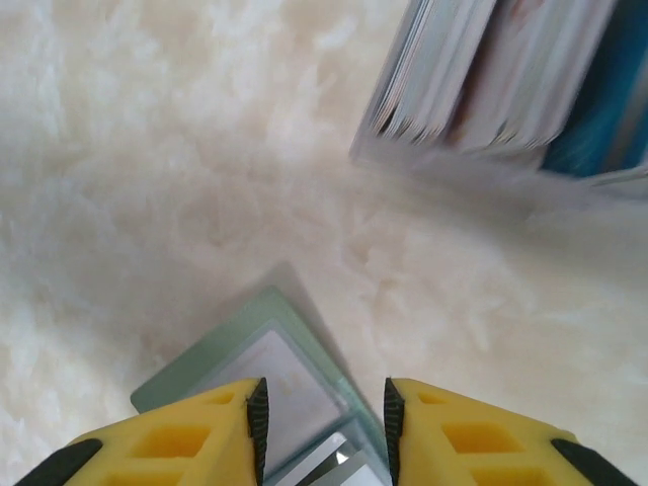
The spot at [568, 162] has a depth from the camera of 12.8 cm.
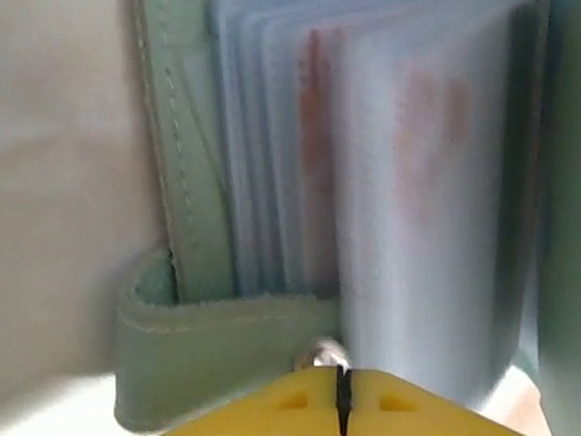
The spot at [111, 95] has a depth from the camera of 8.5 cm.
